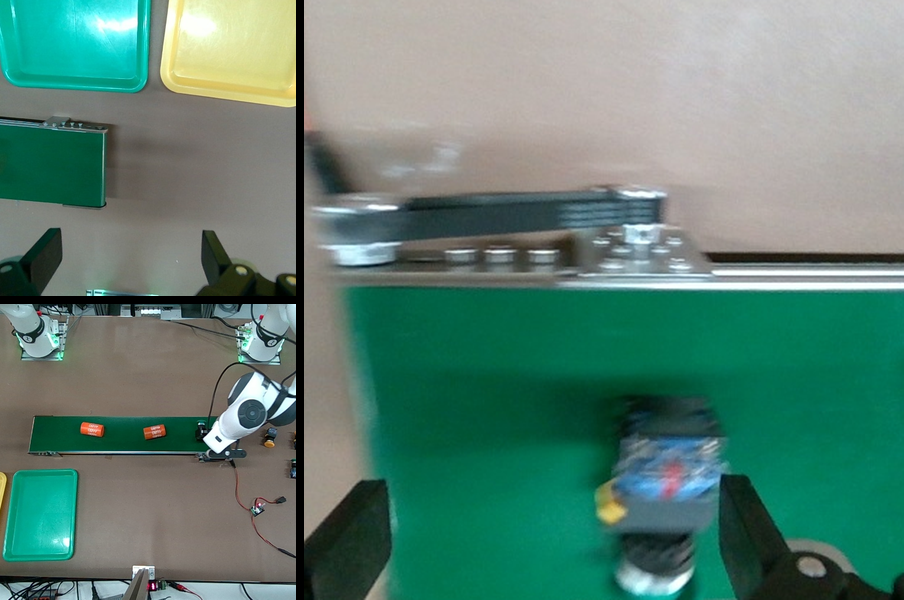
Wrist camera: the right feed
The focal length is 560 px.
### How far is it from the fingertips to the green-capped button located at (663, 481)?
around 4.9 centimeters

